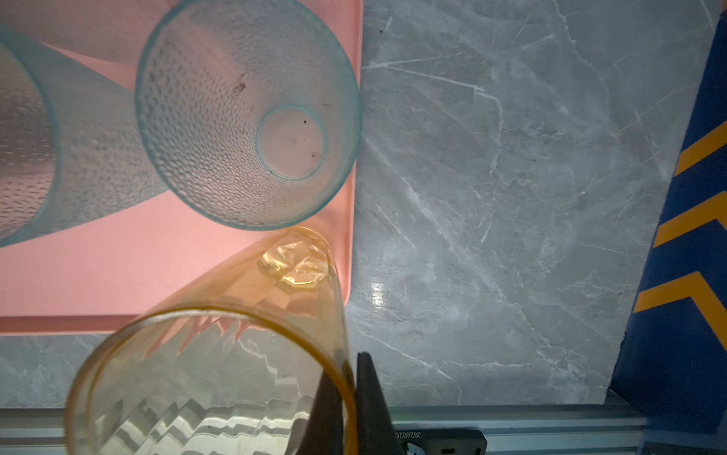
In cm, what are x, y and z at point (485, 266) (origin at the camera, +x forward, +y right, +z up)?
(24.9, 12.7, -4.0)

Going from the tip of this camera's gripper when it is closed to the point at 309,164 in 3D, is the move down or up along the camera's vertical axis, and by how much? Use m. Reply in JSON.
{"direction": "up", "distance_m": 0.095}

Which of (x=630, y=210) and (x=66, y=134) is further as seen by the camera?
(x=630, y=210)

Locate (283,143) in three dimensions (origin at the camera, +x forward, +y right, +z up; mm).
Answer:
(204, -58, 59)

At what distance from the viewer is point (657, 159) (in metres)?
0.249

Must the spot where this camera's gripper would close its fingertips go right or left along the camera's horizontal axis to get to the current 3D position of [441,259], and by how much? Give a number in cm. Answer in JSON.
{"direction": "right", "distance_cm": 8.1}

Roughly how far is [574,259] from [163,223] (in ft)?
1.259

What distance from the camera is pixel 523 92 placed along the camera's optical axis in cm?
22.2

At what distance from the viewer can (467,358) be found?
0.267 m

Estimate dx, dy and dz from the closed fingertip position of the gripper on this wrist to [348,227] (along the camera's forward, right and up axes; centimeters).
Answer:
(12.6, -0.7, 4.6)

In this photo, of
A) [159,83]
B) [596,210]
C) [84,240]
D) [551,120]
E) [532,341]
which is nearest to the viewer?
[159,83]

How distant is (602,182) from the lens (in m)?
0.247

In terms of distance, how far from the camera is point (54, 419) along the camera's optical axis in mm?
230

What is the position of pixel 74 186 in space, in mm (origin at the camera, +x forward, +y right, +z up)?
(96, -106, 12)

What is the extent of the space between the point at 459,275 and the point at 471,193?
7.4 centimetres

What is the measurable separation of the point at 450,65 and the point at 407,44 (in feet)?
0.127

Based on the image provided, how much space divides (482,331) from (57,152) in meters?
0.319

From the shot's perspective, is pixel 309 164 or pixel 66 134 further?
pixel 309 164

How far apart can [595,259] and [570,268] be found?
0.029 m

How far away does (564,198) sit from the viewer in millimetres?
246

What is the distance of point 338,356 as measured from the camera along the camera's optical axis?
87 mm

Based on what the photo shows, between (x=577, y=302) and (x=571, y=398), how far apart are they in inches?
4.50

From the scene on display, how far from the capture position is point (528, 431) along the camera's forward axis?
29.6 centimetres

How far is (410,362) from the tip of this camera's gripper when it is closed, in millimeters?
192

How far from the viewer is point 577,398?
29.4 centimetres

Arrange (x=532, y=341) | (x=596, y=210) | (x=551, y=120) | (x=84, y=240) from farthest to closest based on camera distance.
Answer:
(x=532, y=341) → (x=596, y=210) → (x=551, y=120) → (x=84, y=240)

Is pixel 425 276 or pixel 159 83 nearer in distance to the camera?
pixel 159 83
